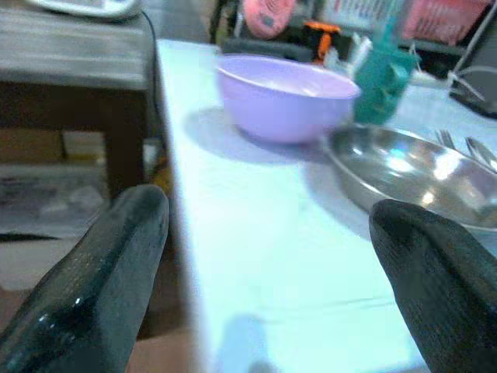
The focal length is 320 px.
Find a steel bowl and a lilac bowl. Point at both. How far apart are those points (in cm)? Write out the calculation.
Steel bowl: pixel (382, 163), depth ~ 30.9 cm
Lilac bowl: pixel (283, 101), depth ~ 25.8 cm
Offset in the image plane ~ 11.2 cm
Depth offset = 30.9 - 25.8 = 5.1 cm
Total distance = sqrt(offset in the image plane**2 + depth offset**2) = sqrt(11.2**2 + 5.1**2) = 12.3 cm
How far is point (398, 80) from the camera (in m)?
0.341
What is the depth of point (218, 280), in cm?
16.7
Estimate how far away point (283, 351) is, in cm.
13.9
